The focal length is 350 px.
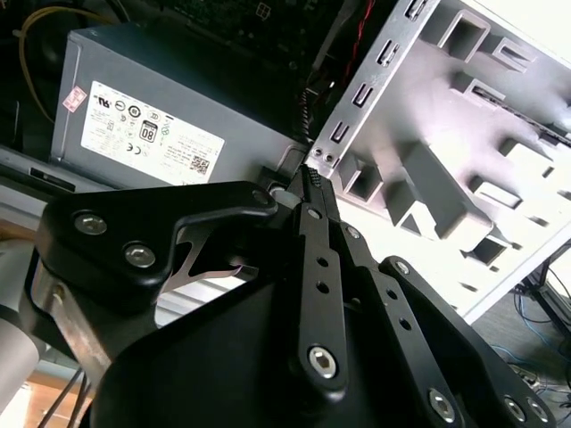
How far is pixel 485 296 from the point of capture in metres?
0.48

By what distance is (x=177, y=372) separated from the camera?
0.06 metres

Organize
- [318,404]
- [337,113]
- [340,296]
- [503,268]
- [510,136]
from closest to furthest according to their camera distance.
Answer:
[318,404]
[340,296]
[337,113]
[510,136]
[503,268]

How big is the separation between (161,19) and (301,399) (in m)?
0.33

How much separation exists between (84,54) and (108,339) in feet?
0.57

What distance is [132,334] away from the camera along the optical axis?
7.1cm

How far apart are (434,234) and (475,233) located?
0.588 ft

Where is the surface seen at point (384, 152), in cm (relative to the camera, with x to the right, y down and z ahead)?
(10.3, -6.0, 36.6)

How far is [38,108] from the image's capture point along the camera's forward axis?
27.2 centimetres

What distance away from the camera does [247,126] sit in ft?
0.66

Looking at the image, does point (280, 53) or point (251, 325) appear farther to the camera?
point (280, 53)

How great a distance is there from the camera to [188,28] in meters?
0.30

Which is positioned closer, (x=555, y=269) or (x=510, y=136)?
(x=510, y=136)

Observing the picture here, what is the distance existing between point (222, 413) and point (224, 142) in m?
0.17

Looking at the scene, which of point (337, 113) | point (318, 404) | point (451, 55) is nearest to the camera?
point (318, 404)

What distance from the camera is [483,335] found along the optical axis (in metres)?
1.75

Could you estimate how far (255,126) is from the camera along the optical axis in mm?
201

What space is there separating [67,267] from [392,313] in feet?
0.24

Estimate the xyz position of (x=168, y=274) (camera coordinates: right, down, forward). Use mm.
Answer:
(-25, 14, 76)

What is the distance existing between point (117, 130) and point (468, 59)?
0.27 meters

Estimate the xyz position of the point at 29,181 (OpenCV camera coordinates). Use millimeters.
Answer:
(-155, -18, 213)

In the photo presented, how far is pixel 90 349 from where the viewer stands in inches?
2.73

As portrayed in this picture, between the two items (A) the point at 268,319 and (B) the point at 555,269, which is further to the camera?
(B) the point at 555,269
